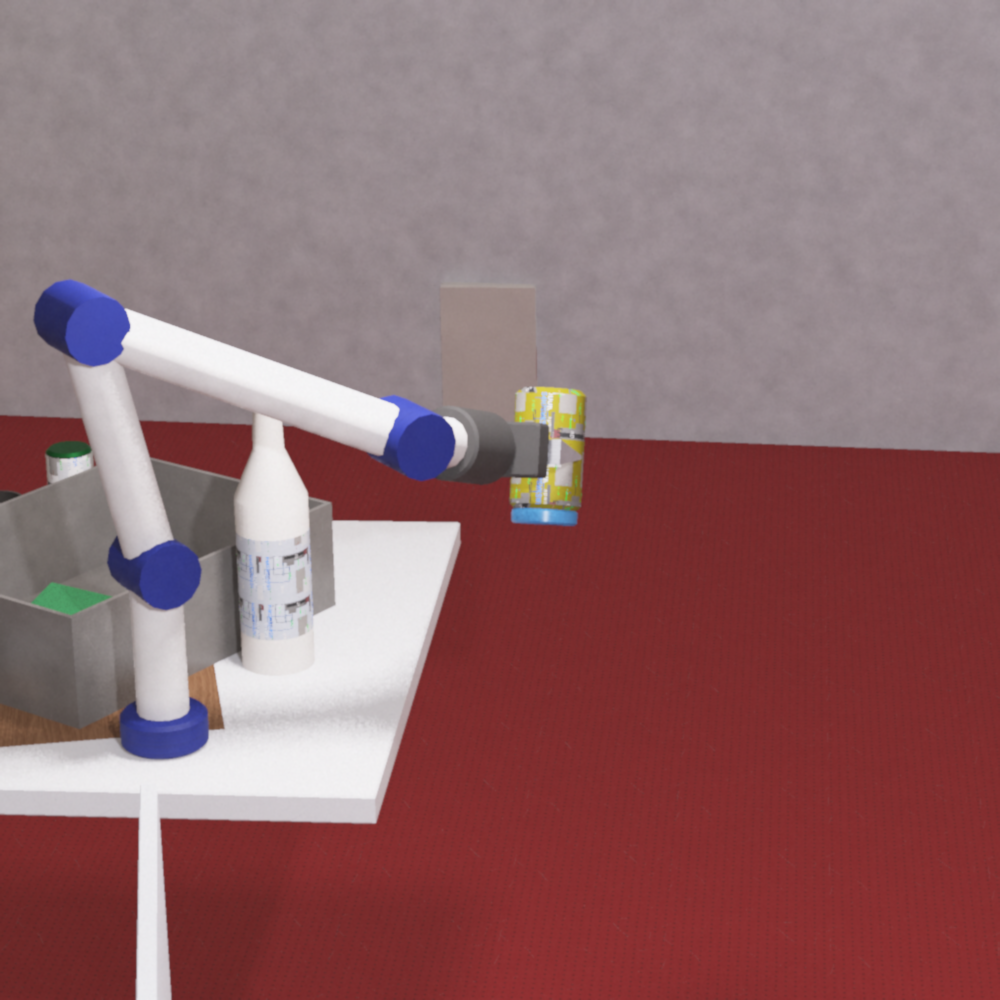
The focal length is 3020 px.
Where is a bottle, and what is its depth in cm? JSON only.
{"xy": [273, 558], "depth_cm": 309.1}
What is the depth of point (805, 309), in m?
6.22
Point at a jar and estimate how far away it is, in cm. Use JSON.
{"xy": [561, 479], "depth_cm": 310.8}
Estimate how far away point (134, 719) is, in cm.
295.1
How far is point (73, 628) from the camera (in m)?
2.98
